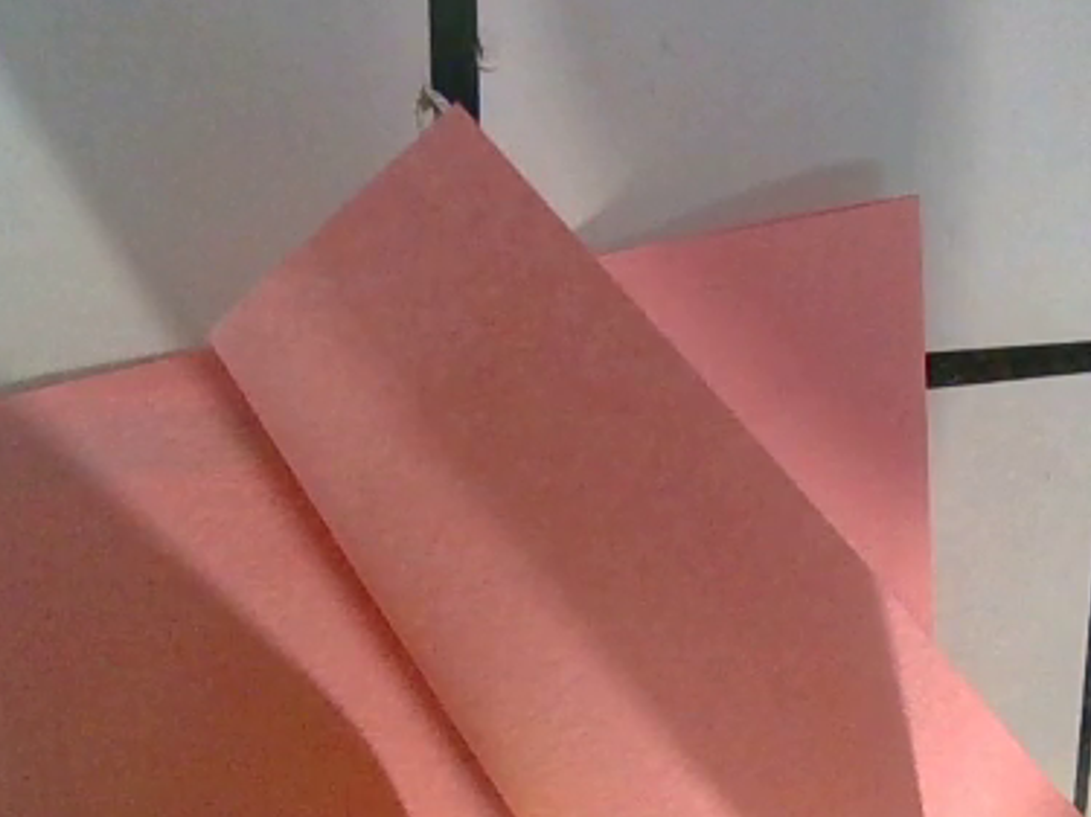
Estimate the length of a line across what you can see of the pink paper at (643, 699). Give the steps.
Physical span ~ 3.3 cm
Edges: (516, 811), (833, 533)
Span in the image = sqrt((833 - 516)**2 + (811 - 533)**2) = 422 px
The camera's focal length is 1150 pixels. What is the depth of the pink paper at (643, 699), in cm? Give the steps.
Depth = focal length * physical span / span in the image = 1150 * 3.3 / 422 = 9.0 cm
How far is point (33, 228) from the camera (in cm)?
6.6
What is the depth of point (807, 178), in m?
0.108
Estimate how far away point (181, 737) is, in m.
0.077
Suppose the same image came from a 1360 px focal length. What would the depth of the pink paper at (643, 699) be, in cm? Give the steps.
Depth = focal length * physical span / span in the image = 1360 * 3.3 / 422 = 10.6 cm
